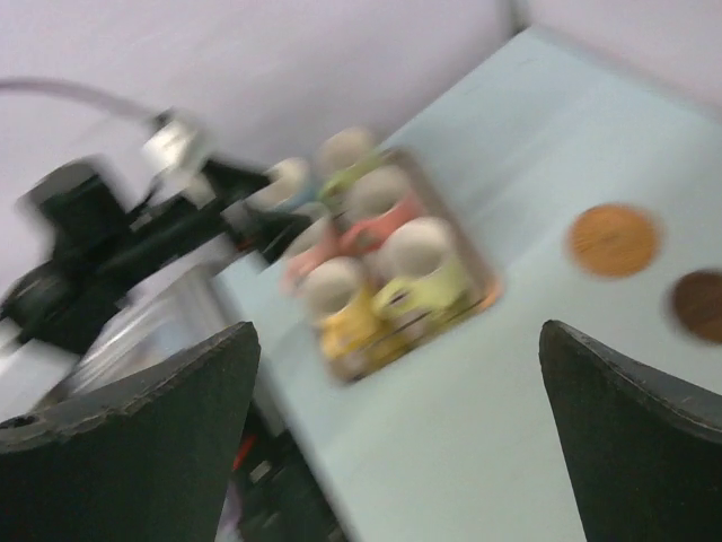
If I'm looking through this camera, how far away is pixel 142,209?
18.8 in

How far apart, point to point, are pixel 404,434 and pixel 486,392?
4.4 in

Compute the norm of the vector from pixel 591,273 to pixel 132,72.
25.1 in

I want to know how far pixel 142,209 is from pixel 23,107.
11.3 in

